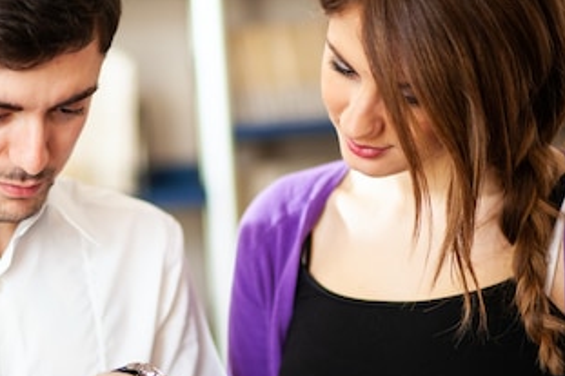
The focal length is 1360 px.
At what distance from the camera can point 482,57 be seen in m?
1.48

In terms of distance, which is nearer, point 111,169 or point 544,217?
point 544,217

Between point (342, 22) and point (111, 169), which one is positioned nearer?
point (342, 22)

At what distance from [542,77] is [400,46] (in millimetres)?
171

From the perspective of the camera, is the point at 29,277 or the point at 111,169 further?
the point at 111,169

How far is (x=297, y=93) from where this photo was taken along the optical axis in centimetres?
321

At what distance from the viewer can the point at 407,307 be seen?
5.16 ft

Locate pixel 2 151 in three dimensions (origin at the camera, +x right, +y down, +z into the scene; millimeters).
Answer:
(-309, -41, 1486)

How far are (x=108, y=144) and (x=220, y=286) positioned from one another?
0.43m

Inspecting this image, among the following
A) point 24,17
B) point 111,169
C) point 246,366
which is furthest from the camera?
point 111,169

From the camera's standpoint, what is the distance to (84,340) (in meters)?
1.62

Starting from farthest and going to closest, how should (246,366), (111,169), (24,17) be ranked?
(111,169)
(246,366)
(24,17)

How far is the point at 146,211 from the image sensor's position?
1.74 metres

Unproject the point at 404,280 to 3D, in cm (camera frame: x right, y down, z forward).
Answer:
(14, 11, 161)

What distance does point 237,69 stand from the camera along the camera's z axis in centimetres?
321

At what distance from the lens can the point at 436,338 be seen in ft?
5.09

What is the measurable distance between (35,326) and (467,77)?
22.7 inches

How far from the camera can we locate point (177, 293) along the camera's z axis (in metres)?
1.70

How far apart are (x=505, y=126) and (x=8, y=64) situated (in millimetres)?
545

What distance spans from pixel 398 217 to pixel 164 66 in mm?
1905

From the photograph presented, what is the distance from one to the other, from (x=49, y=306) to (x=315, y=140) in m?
1.94

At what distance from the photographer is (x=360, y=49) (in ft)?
4.96

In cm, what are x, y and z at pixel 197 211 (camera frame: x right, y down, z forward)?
(-22, 6, 352)
